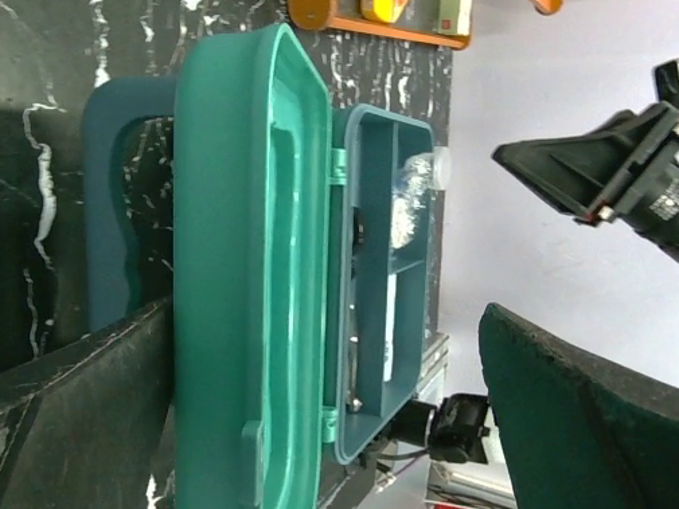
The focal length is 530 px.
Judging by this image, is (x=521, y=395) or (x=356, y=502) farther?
(x=356, y=502)

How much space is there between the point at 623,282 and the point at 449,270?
0.291m

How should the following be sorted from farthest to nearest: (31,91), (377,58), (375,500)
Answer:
(375,500), (377,58), (31,91)

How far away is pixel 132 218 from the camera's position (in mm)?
316

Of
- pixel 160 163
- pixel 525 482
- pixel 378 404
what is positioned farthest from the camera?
pixel 378 404

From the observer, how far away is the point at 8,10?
237 millimetres

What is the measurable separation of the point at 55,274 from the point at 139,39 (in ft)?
0.474

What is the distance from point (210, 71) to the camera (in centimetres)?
12.5

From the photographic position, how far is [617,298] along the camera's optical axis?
0.882m

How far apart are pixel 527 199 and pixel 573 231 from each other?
0.093 metres

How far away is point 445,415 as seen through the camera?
729 mm

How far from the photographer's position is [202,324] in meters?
0.130

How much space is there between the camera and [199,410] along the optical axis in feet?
0.430

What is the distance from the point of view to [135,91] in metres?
0.160

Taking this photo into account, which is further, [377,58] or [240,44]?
[377,58]

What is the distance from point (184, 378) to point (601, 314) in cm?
90.8

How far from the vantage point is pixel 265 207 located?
12.5cm

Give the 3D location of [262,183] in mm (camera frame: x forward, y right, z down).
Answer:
(125, -18, -17)

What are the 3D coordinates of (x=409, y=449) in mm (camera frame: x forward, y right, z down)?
(815, 107, 299)

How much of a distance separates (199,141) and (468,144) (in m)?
0.880

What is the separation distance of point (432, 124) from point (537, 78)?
0.714 feet

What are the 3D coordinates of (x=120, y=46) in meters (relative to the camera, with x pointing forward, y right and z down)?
(0.294, -0.125, -0.119)

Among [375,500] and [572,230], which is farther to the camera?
[572,230]
